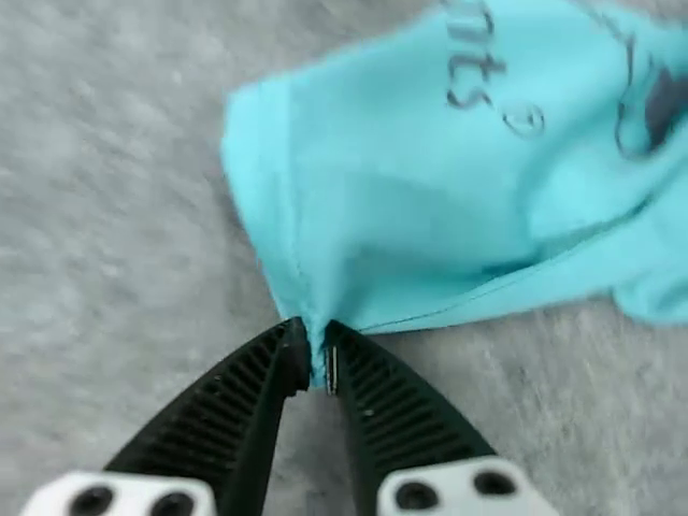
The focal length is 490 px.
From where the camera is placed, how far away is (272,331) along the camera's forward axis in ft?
0.404

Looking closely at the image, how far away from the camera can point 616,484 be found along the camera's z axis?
169 millimetres

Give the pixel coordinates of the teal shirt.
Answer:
[431, 204]

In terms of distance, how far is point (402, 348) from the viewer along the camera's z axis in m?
0.160

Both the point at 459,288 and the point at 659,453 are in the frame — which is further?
the point at 659,453

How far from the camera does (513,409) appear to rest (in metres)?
0.165

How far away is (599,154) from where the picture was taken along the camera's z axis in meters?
0.153

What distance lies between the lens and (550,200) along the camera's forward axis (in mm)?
151

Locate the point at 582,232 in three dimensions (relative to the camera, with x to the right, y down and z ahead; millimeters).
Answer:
(76, -6, 150)

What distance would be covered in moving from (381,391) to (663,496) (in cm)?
14.2

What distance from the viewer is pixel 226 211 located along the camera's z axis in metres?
0.154

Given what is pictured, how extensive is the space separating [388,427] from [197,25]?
0.453ft

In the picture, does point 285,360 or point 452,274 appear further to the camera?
point 452,274

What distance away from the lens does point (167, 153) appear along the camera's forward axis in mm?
153

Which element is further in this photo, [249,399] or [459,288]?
[459,288]

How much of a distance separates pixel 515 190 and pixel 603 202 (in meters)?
0.028

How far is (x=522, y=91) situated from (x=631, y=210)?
5.0cm

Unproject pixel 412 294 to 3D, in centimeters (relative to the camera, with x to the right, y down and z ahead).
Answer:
(2.3, 1.2, 14.2)
